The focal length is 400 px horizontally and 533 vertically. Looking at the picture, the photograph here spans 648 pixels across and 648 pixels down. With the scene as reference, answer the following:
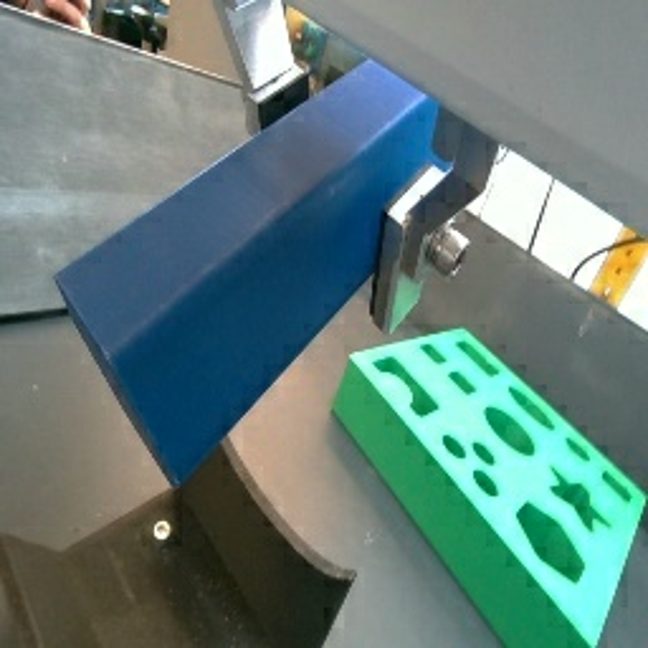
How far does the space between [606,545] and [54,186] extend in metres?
0.513

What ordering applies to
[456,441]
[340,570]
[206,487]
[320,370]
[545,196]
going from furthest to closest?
[545,196], [320,370], [456,441], [206,487], [340,570]

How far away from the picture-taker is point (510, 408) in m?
0.415

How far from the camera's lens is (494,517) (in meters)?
0.285

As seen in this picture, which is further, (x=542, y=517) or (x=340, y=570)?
(x=542, y=517)

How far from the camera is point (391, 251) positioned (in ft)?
0.428

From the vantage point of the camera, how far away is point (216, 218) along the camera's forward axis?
0.342ft

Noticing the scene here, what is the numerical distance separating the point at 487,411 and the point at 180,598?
31.5cm

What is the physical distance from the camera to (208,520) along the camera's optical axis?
0.240 meters

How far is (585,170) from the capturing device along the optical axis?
0.199 ft

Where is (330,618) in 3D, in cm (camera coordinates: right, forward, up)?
(0.6, 18.8, -10.6)

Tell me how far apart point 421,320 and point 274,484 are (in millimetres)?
361

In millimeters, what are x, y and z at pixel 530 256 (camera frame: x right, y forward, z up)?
(282, 518, 66)

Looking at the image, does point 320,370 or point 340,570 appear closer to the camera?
point 340,570

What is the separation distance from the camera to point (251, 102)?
0.152 m

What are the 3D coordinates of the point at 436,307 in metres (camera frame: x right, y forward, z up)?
(0.176, 0.582, 0.018)

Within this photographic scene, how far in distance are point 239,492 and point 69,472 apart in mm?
115

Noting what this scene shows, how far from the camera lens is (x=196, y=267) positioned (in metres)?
0.095

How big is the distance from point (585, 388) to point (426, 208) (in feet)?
1.556

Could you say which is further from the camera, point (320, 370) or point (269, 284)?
point (320, 370)

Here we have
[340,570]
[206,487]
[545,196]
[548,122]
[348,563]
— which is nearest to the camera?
[548,122]

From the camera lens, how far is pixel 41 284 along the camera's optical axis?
32.2 centimetres

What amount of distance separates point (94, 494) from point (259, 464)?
11.4cm
